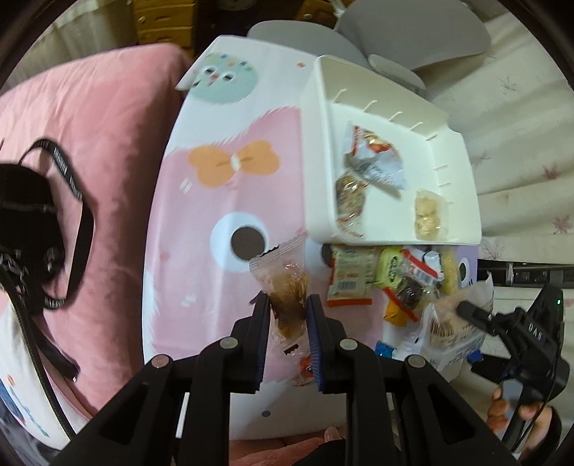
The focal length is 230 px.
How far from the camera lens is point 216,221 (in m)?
0.247

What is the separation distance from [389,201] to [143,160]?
1.582ft

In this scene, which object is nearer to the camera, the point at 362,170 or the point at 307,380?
the point at 307,380

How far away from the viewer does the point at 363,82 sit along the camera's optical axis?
10.45 inches

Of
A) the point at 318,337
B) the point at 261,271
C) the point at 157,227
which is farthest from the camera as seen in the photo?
the point at 157,227

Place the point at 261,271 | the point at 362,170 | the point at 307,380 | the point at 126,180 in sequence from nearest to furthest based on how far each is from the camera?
the point at 261,271 < the point at 307,380 < the point at 362,170 < the point at 126,180

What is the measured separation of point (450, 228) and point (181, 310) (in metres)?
0.458

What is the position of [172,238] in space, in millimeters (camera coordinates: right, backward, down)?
(-129, -230, 5)

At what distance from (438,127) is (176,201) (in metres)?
0.478

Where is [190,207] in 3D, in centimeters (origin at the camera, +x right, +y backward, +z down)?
(-11.0, -24.0, -3.1)

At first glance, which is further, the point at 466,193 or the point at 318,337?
the point at 466,193

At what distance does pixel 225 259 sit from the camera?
0.805 ft

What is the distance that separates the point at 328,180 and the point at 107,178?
15.64 inches

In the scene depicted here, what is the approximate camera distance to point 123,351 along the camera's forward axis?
0.320 metres

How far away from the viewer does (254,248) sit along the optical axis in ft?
0.842

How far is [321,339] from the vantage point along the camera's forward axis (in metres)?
0.079

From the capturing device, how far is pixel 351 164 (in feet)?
0.932

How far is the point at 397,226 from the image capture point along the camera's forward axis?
0.324 metres

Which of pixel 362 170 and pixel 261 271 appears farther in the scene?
pixel 362 170

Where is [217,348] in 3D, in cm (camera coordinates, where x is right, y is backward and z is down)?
(-2.5, -7.0, 4.1)

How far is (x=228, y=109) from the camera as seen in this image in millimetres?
267

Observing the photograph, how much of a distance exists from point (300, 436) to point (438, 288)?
326 millimetres

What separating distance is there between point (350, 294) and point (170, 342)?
0.758 ft
